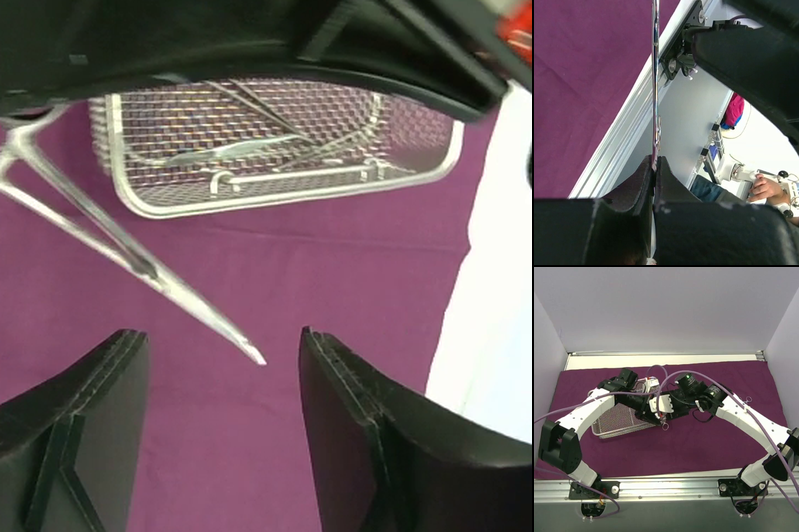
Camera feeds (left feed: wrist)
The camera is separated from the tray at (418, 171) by 39.6 centimetres.
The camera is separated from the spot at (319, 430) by 12.2 centimetres.
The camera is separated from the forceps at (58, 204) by 32.3 centimetres.
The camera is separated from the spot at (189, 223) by 37.6 centimetres.
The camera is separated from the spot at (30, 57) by 10.9 centimetres.
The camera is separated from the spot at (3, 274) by 31.5 centimetres.
